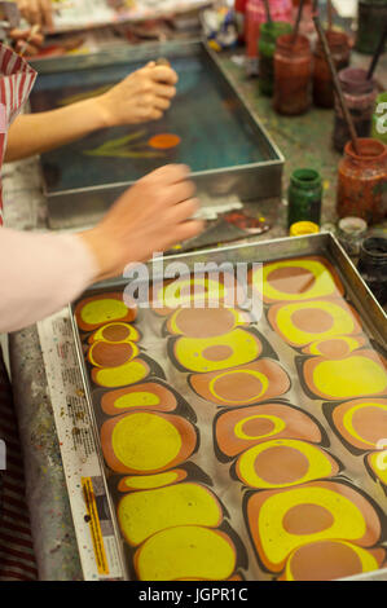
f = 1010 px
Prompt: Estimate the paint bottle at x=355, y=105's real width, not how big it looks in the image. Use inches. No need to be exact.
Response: Looks like 2 inches.

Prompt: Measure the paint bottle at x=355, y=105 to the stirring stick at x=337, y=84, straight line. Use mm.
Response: About 146 millimeters.

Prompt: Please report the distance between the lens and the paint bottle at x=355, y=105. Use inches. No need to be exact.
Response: Somewhere near 59 inches.

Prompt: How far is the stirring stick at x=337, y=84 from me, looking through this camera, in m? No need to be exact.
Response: Looks like 1.37 meters.

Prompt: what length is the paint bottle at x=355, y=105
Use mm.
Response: Looks like 125 millimeters.

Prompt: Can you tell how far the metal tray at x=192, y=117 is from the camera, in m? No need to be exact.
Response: It's about 1.66 meters away.

